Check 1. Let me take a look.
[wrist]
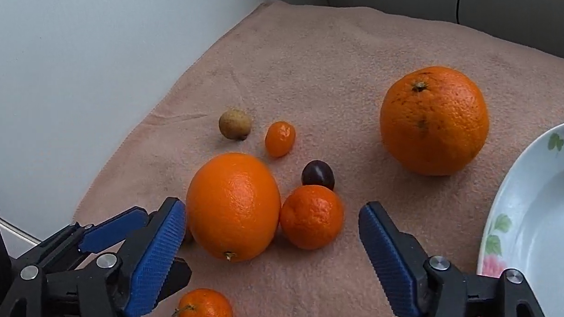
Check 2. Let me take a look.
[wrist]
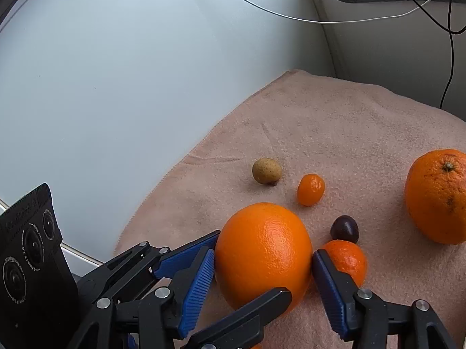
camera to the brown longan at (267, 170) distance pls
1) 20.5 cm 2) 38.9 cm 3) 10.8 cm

1)

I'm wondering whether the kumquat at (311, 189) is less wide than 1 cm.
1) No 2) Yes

1)

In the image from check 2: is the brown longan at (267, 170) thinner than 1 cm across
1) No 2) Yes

1)

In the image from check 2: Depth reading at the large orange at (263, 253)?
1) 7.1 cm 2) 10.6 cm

2)

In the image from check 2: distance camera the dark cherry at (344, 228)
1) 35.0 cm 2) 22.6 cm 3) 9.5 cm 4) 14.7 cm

4)

